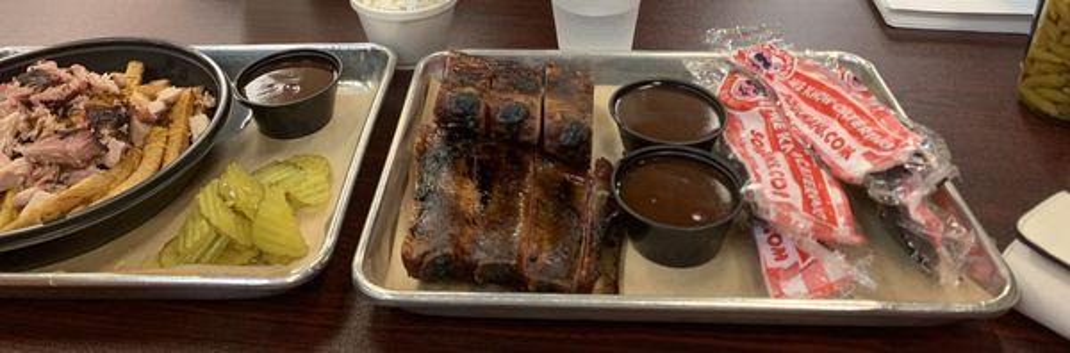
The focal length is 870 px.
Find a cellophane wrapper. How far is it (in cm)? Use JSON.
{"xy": [856, 141], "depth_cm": 44.9}
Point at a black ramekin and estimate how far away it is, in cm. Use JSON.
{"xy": [669, 234], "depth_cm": 40.5}
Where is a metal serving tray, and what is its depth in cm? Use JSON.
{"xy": [653, 280], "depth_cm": 42.4}
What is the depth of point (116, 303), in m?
0.43
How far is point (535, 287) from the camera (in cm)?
40.0
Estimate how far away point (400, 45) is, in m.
0.58
